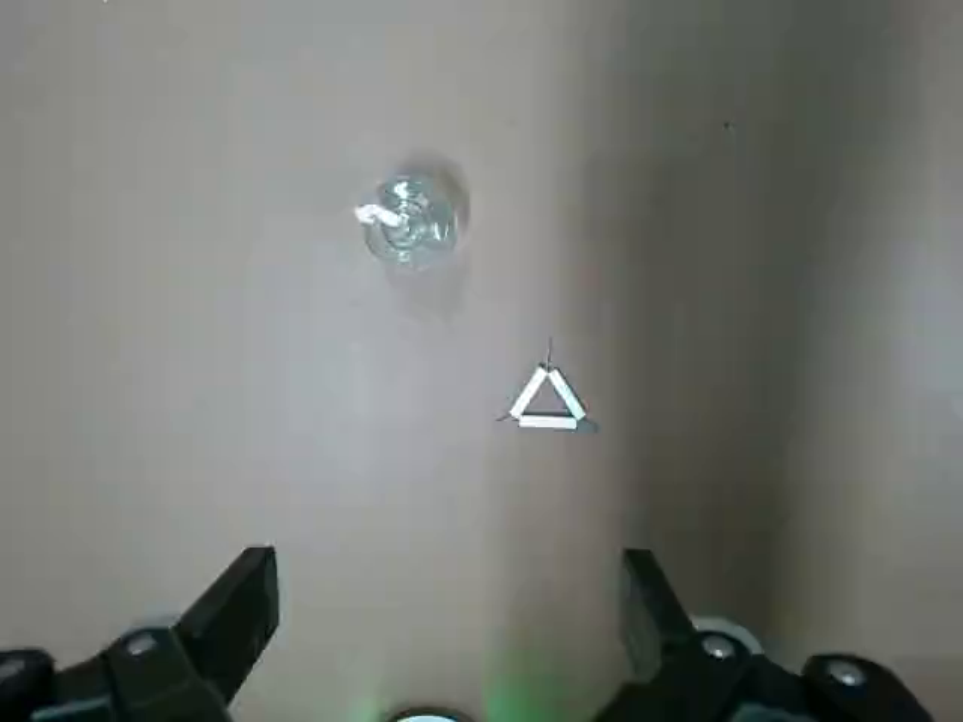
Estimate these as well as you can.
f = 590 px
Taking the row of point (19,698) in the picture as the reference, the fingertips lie above it.
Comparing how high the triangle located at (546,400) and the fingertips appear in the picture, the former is higher.
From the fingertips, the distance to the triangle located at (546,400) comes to 42.7 cm.
